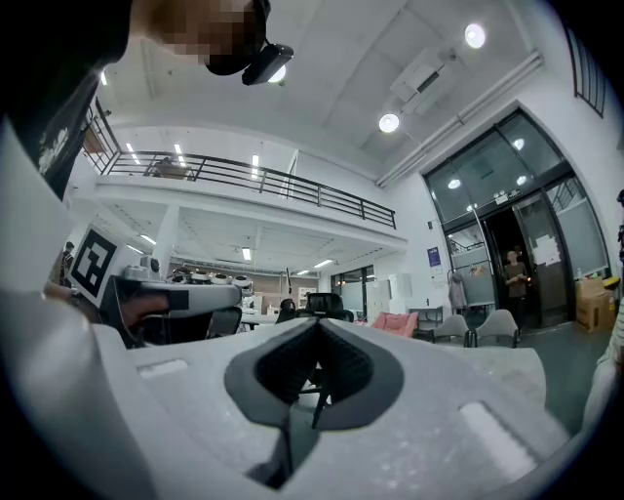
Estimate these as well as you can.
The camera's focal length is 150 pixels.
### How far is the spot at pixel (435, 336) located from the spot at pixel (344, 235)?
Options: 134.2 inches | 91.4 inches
91.4 inches

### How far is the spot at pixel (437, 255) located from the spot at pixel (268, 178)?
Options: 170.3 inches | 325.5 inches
170.3 inches

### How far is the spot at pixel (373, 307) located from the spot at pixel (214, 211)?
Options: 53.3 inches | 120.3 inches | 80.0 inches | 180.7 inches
180.7 inches

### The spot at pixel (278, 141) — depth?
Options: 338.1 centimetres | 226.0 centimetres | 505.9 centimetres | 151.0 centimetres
338.1 centimetres

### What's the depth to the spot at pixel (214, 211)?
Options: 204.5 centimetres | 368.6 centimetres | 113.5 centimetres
204.5 centimetres

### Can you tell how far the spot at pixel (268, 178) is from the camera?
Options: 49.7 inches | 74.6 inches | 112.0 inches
112.0 inches

